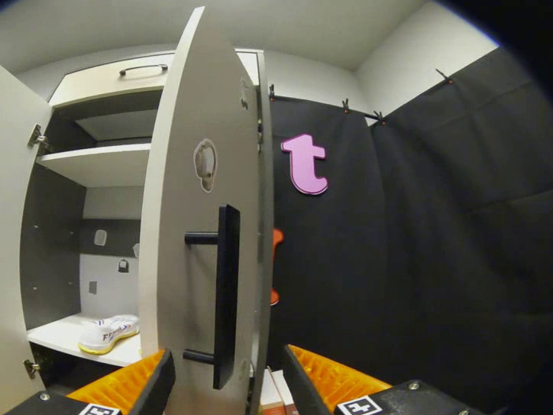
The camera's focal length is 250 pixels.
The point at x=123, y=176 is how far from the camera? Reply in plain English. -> About 545mm.
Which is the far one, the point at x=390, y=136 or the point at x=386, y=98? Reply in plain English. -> The point at x=386, y=98, it's more distant.
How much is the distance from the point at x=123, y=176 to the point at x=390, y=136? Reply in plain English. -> ~1134mm
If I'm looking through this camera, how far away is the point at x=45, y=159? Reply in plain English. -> Somewhere near 361mm.
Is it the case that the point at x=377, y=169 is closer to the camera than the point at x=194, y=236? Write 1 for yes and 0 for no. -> 0
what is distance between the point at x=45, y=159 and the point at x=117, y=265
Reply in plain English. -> That's roughly 409mm.
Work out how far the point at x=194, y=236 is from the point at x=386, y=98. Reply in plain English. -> They're about 2129mm apart.
